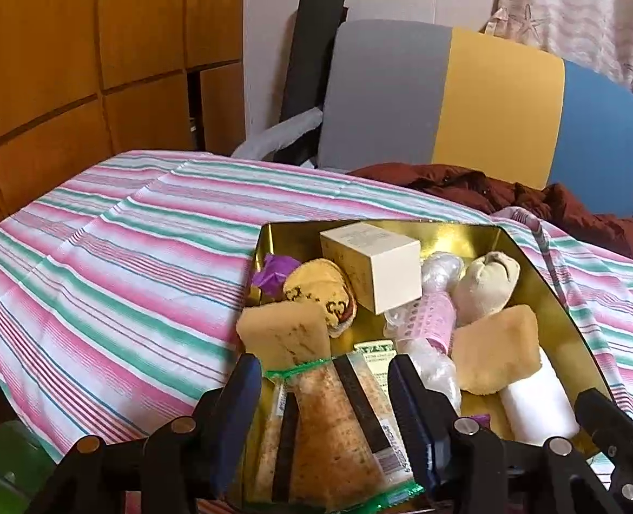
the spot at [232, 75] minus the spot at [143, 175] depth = 26.6in
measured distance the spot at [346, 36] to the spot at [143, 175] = 31.2in
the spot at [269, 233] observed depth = 13.5in
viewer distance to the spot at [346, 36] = 36.5in
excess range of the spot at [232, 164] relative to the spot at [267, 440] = 16.8in
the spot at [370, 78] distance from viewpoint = 37.0in
